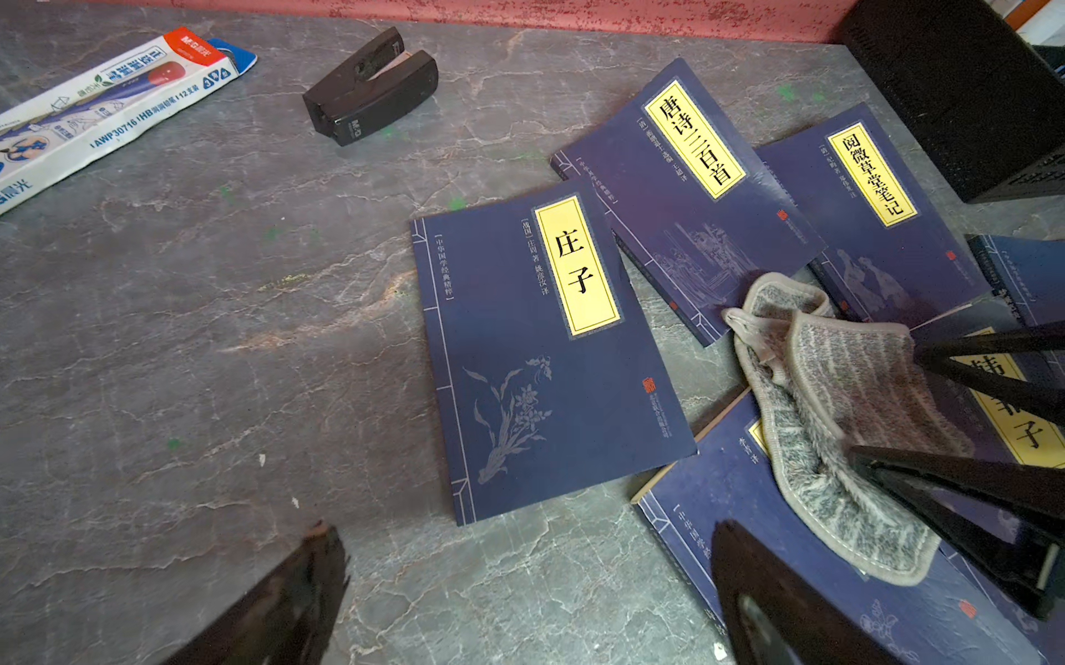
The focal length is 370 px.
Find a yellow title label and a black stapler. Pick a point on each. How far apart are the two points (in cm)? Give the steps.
Yellow title label: at (671, 109), depth ≈ 30.5 cm
Black stapler: at (383, 81), depth ≈ 28.4 cm
Difference across the image ≈ 22.8 cm
Depth difference = 30.5 - 28.4 = 2.1 cm
Total distance = √(difference across the image² + depth difference²) = √(22.8² + 2.1²) = 22.9 cm
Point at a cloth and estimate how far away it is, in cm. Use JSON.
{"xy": [833, 375], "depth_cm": 24.1}
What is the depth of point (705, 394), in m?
0.25
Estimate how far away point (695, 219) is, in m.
0.30
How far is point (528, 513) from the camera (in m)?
0.21
